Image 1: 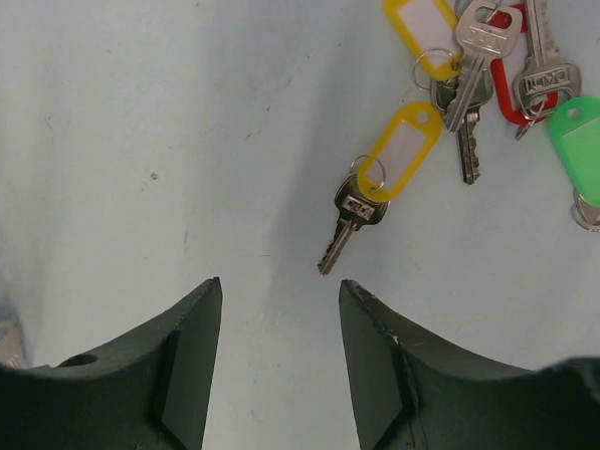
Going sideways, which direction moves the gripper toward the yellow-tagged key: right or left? right
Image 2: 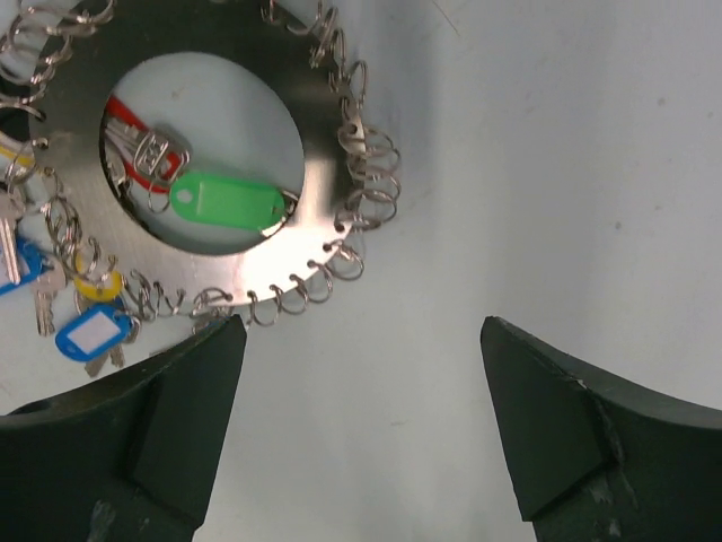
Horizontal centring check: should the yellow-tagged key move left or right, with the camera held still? right
